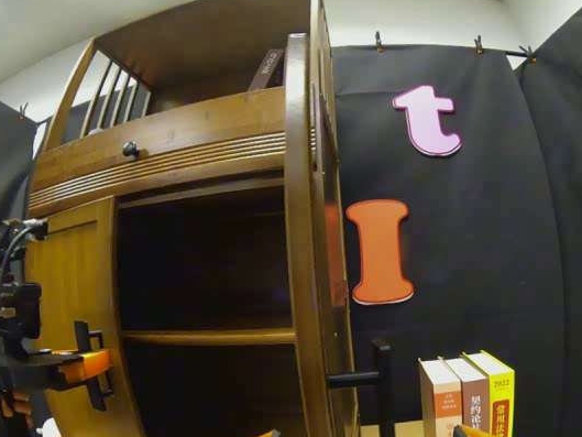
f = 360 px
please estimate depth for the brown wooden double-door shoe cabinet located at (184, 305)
about 0.873 metres

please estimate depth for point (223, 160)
about 0.501 metres

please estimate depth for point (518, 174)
about 0.919 metres

